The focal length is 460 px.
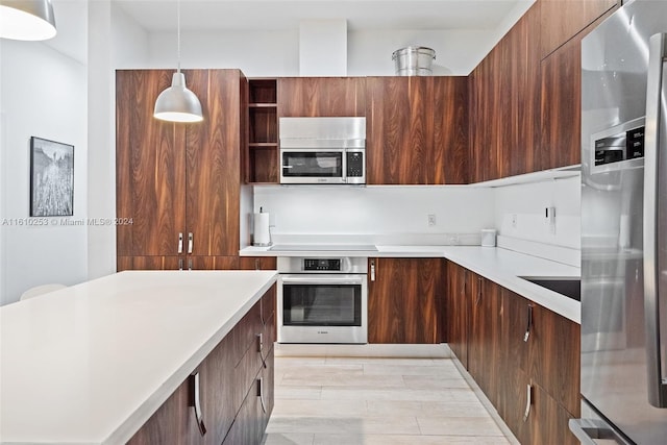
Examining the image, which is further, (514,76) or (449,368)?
(449,368)

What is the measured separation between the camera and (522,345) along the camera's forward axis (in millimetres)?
2098

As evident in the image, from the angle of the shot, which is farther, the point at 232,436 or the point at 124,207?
the point at 124,207

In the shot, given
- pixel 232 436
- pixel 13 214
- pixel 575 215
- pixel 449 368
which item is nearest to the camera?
pixel 232 436

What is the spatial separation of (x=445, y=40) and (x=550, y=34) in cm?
227

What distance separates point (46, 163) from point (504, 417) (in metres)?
4.66

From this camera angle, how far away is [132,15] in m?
4.01

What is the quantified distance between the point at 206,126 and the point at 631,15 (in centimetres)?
314

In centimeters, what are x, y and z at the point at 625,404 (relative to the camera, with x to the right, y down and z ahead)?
(72, 45, 114)

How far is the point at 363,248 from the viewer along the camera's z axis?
12.8 feet

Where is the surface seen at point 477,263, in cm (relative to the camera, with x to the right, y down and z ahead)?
(91, 26, 293)

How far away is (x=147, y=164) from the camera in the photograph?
12.3 feet

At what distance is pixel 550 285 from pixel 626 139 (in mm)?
1376

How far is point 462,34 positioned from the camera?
14.0 ft

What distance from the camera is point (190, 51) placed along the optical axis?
14.3ft

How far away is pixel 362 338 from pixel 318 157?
5.01 feet

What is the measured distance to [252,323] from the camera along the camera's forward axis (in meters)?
2.00

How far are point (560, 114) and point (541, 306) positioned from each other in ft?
2.80

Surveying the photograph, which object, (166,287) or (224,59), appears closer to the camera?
(166,287)

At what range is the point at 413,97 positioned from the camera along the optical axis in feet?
12.8

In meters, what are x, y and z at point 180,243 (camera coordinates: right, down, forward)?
(-1.23, 0.17, 3.73)

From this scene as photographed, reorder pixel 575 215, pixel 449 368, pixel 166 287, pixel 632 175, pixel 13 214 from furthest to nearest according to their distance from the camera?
pixel 13 214 → pixel 449 368 → pixel 575 215 → pixel 166 287 → pixel 632 175

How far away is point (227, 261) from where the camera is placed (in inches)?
147
